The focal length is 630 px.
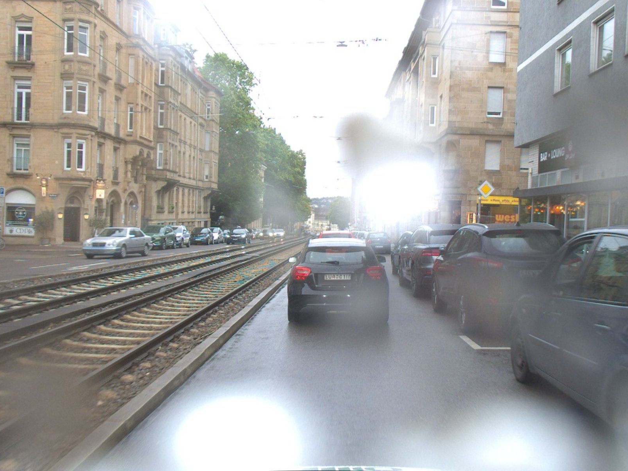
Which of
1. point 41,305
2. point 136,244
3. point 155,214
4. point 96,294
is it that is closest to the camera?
point 41,305

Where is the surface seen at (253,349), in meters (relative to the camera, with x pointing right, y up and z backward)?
(-0.81, -1.47, -8.55)

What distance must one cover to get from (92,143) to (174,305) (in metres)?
31.2

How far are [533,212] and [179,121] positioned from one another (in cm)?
5004

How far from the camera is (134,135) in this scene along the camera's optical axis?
48.0m

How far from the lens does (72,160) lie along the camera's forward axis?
39889 millimetres

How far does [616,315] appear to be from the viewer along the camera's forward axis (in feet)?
14.6

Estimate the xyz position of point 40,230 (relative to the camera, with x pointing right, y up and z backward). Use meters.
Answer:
(-17.26, 0.29, -40.13)

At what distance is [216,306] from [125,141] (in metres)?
36.9

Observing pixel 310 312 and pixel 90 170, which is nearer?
pixel 310 312

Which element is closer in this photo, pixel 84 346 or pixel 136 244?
pixel 84 346

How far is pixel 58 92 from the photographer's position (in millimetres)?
39955

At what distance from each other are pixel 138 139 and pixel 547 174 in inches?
1360

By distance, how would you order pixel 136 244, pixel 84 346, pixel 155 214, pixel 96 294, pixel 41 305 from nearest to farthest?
pixel 84 346 → pixel 41 305 → pixel 96 294 → pixel 136 244 → pixel 155 214

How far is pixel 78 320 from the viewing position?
1087 cm

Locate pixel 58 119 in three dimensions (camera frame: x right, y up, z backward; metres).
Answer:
(-16.12, 6.99, -40.05)

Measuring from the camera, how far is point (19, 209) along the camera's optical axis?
40.7 meters

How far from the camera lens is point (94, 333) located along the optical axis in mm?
9927

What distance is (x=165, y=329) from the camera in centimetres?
1044

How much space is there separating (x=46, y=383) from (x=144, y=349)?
1380mm

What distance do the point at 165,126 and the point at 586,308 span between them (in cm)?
5463

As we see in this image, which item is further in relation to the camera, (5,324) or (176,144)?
(176,144)

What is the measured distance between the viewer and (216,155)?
260ft
